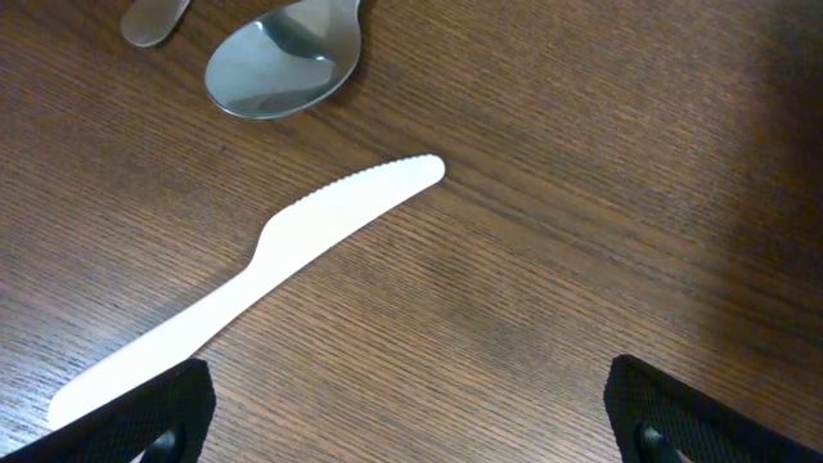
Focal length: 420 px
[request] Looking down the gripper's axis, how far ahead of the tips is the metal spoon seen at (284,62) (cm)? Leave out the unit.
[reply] 9.1
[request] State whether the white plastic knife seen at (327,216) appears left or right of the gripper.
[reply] left
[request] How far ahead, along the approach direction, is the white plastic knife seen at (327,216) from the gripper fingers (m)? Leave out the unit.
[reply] 0.076
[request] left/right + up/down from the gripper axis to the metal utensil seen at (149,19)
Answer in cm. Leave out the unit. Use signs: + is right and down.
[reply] (-10.7, -7.6)
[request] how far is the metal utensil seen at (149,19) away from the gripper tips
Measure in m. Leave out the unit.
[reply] 0.176
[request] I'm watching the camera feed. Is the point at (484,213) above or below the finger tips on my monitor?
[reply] above
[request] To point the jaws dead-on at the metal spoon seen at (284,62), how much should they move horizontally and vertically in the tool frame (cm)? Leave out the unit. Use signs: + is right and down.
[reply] (-4.6, -6.1)
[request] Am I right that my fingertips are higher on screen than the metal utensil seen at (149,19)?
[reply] no
